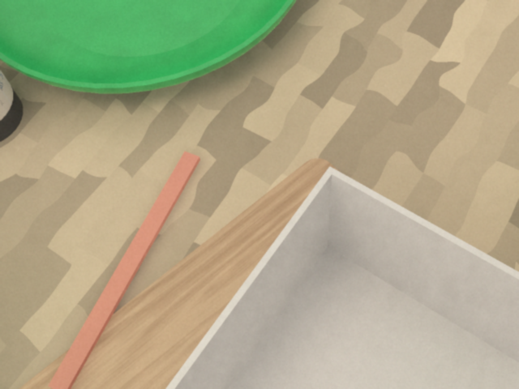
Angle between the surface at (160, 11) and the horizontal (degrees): 0°
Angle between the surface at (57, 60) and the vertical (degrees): 68°
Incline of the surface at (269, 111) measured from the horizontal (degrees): 0°
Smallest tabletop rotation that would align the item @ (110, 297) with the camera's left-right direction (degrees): 65°
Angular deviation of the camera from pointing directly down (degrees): 27°
